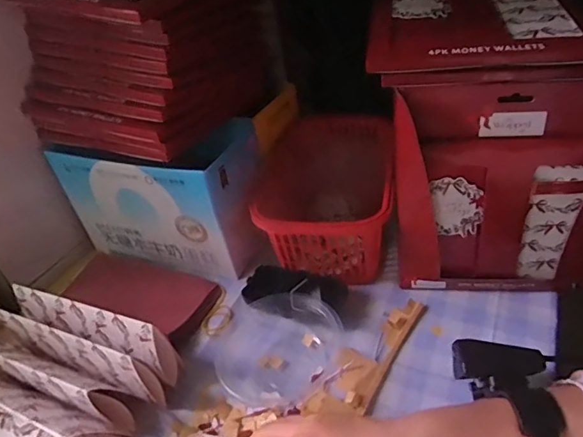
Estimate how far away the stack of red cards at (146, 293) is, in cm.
54.8
